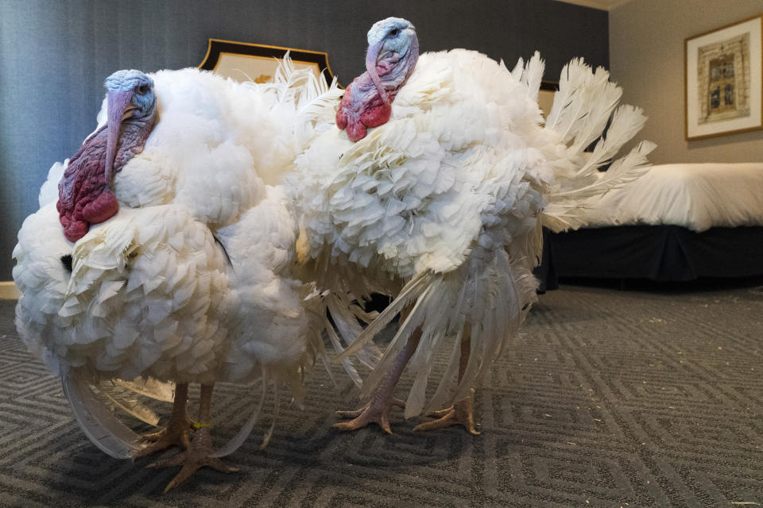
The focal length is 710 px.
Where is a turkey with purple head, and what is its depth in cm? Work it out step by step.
Location: (172, 258)
Opposite edges: (118, 455), (220, 77)
Size in the image = √((220 - 118)² + (455 - 77)²) = 392 px
Actual size ≈ 70.0 cm
Depth = focal length · actual size / size in the image = 710 · 70.0 / 392 = 126.8 cm
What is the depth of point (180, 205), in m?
1.257
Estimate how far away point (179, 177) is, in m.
1.277
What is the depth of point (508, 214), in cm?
135.4
